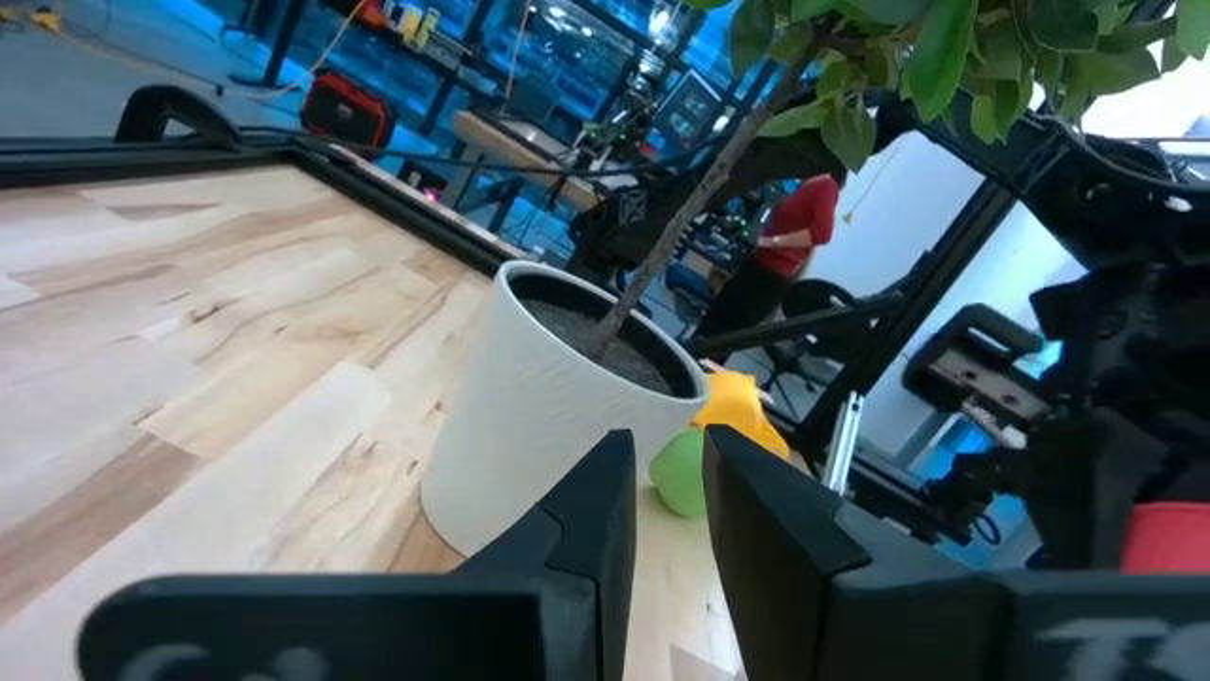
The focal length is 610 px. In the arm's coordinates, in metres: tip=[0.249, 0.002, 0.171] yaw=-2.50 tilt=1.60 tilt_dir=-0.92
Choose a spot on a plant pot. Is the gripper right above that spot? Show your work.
Plant pot: at (539, 400)
Where the gripper would land: below the image
Error right in the image ≈ -0.005 m
Error up in the image ≈ 0.165 m
Image right, in the arm's axes = (cos(yaw), sin(yaw)) = (cos(-2.50), sin(-2.50)) = (-0.801, -0.598)
Image up, in the arm's axes = (-sin(yaw), cos(yaw)) = (0.598, -0.801)
Move = error right · image right + error up · image up = -0.005 · (-0.801, -0.598) + 0.165 · (0.598, -0.801) = (0.103, -0.129) m
Goal = tip + move = (0.249, 0.002) + (0.103, -0.129) = (0.352, -0.127) m
Distance to move = √(0.103² + (-0.129)²) = 0.165 m
Lined up (within 0.02 m)? 0.165 ≥ 0.02, so no
